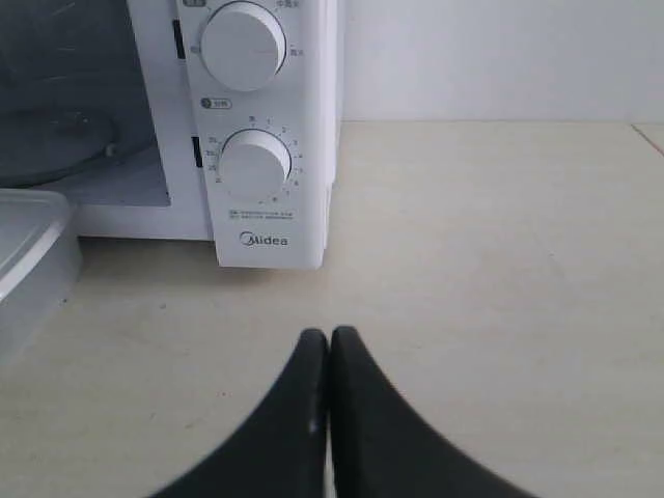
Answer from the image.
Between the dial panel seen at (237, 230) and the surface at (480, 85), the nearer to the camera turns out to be the dial panel seen at (237, 230).
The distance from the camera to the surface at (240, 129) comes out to 32.2 cm.
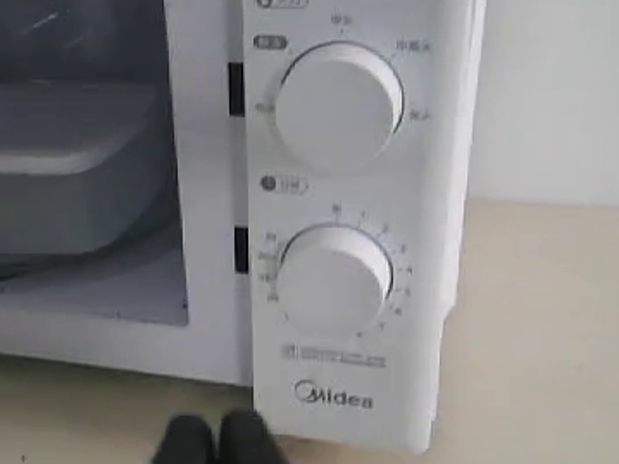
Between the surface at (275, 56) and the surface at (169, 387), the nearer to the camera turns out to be the surface at (275, 56).
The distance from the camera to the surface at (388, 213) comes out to 33.5 cm.
